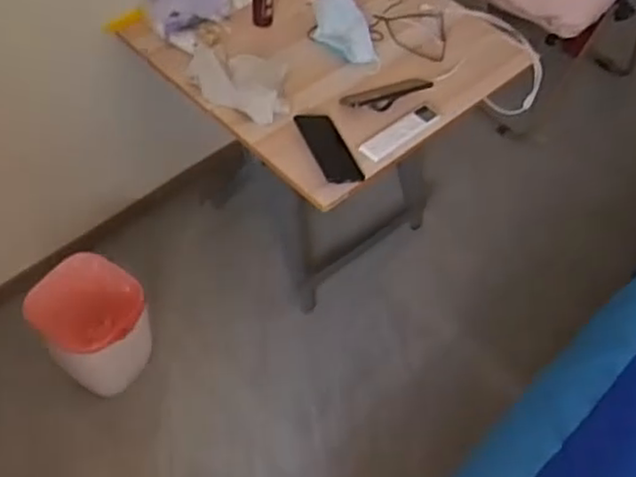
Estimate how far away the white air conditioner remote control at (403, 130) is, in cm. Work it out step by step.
Edges: (365, 158), (436, 112)
True size across the view: about 15.1 cm
Size in pixels = sqrt((436 - 365)^2 + (158 - 112)^2) = 85 px
Focal length: about 680 px
Depth = focal length * true size / size in pixels = 680 * 15.1 / 85 = 120.8 cm
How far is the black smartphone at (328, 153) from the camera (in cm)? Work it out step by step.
Edges: (309, 114), (348, 183)
True size across the view: about 13.7 cm
Size in pixels = sqrt((348 - 309)^2 + (183 - 114)^2) = 79 px
Depth = focal length * true size / size in pixels = 680 * 13.7 / 79 = 117.9 cm
